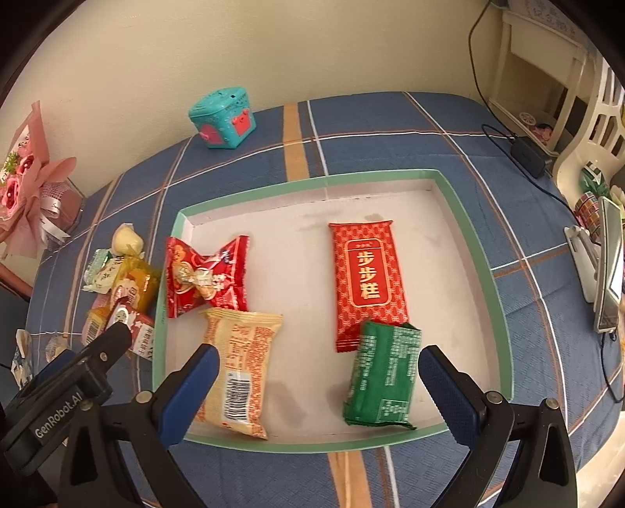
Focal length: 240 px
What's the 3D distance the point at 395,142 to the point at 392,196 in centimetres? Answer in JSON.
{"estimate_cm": 10.6}
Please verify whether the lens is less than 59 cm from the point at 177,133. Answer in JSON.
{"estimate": true}
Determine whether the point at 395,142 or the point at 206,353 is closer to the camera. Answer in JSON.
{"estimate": "point at 206,353"}
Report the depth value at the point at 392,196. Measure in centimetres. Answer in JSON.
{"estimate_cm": 24.0}
